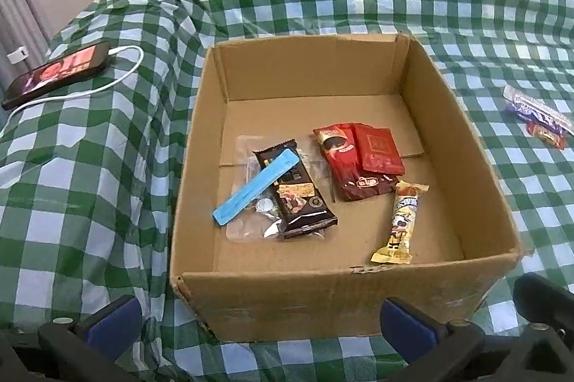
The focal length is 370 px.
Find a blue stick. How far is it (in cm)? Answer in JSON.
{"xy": [256, 186], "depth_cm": 38.9}
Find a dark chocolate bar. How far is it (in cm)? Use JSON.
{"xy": [298, 191], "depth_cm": 37.9}
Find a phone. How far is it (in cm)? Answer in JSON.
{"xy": [59, 74], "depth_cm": 38.7}
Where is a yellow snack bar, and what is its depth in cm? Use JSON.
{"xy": [402, 223], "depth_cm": 34.2}
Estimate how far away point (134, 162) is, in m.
0.405
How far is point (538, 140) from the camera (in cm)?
45.8
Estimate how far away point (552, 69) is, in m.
0.544
